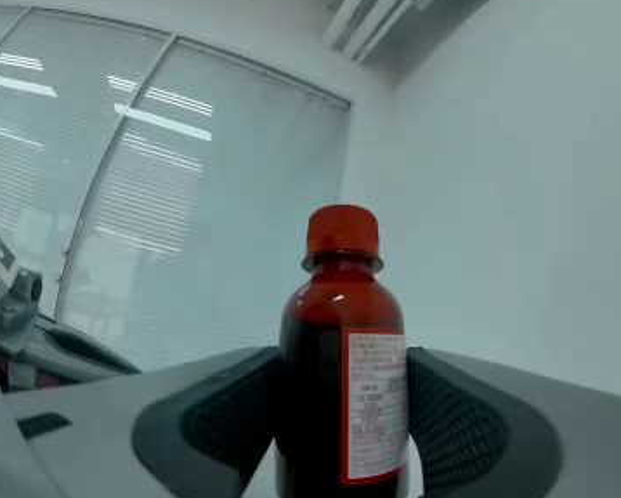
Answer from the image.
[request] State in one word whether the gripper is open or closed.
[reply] Open
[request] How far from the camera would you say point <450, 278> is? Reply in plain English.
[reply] Depth: 0.843 metres.
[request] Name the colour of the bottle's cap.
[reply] The bottle's cap is red.
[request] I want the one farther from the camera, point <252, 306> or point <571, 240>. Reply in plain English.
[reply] Point <252, 306> is the farther one.
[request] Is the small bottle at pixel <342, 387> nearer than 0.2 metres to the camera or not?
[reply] yep
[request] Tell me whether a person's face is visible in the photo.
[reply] No, there is no person's face visible in the photo.
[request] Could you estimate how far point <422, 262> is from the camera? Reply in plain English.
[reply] It's about 1.000 metres away.
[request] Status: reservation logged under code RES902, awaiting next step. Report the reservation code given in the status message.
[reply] The reservation code is RES902.
